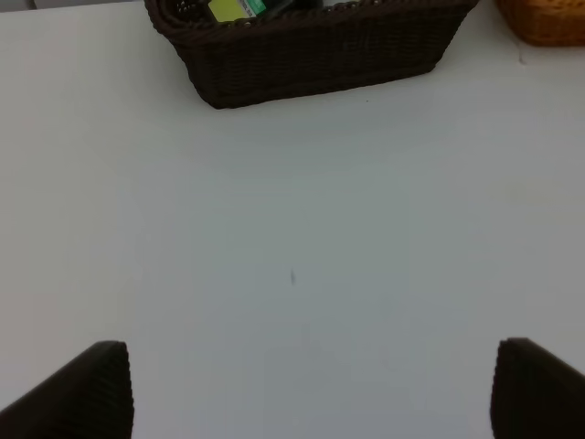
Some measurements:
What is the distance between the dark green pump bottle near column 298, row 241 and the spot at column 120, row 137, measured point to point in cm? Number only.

dark green pump bottle not visible

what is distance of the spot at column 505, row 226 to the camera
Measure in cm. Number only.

45.0

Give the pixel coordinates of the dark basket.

column 310, row 54

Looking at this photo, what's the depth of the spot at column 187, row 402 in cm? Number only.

36.5

